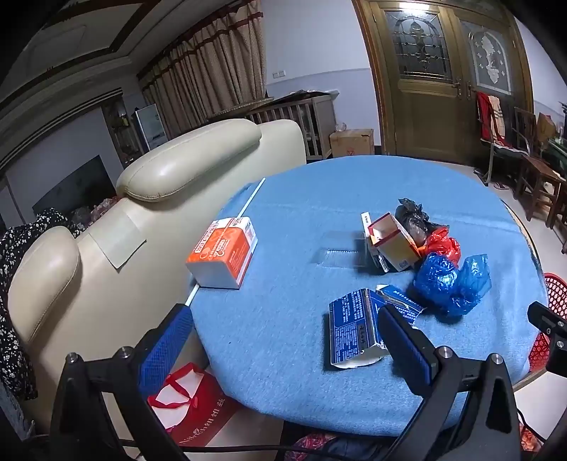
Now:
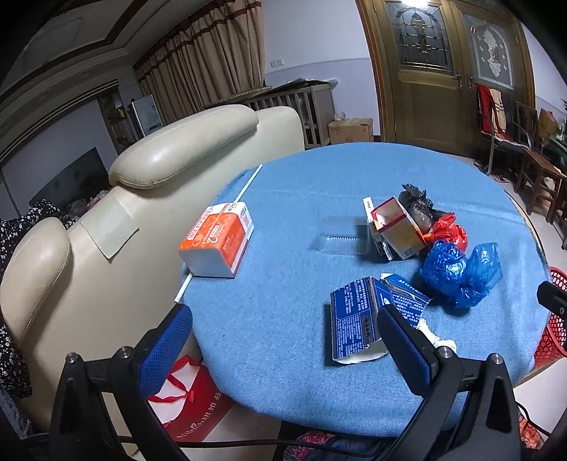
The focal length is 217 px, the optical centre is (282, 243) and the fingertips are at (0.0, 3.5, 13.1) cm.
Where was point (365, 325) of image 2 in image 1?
[360, 333]
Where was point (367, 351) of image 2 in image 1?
[362, 357]
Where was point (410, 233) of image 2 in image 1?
[405, 246]
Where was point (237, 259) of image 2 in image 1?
[242, 271]
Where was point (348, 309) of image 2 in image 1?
[345, 318]
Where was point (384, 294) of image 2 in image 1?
[379, 304]
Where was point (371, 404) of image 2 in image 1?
[367, 406]
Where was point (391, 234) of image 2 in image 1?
[387, 248]
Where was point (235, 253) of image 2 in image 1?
[240, 266]
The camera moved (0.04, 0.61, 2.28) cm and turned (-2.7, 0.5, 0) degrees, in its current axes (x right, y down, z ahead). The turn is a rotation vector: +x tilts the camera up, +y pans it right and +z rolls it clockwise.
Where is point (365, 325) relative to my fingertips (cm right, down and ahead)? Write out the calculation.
In image 1: (360, 333)
Lens distortion: too large to triangulate
Depth by eye ≈ 20.2 cm
Right of the camera ≈ 8.6 cm
Down from the camera ≈ 8.5 cm
Offset = (right, down, depth) − fingertips = (8.6, 8.5, 20.2) − (0.0, 3.5, 13.1) = (8.6, 5.0, 7.1) cm
Would closing now pinch that exact spot? no
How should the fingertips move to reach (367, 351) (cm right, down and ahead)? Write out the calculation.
In image 1: (362, 357)
Lens distortion: too large to triangulate
Depth by eye ≈ 19.9 cm
Right of the camera ≈ 9.1 cm
Down from the camera ≈ 11.6 cm
Offset = (right, down, depth) − fingertips = (9.1, 11.6, 19.9) − (0.0, 3.5, 13.1) = (9.1, 8.1, 6.8) cm
Would closing now pinch that exact spot? no
